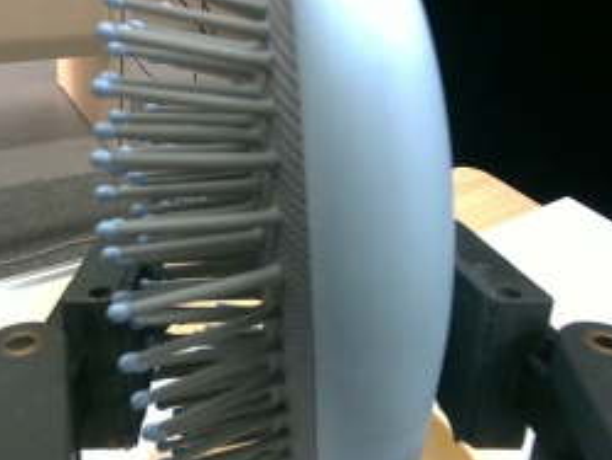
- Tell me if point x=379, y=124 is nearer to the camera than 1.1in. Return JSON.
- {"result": false}
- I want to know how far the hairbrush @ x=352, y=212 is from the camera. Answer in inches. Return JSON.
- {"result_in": 2.5}
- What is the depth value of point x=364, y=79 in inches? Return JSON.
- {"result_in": 2.4}
